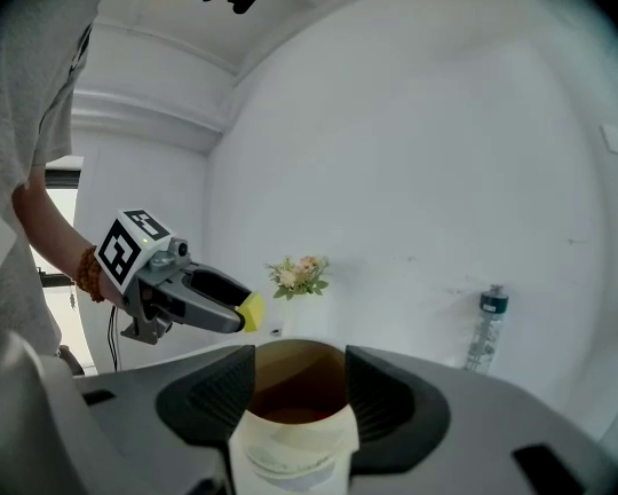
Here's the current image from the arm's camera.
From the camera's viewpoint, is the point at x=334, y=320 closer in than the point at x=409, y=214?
No

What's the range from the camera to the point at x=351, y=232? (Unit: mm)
Approximately 563 mm

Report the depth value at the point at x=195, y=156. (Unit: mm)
Approximately 1302 mm

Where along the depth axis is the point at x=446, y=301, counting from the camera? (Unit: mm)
Approximately 383 mm

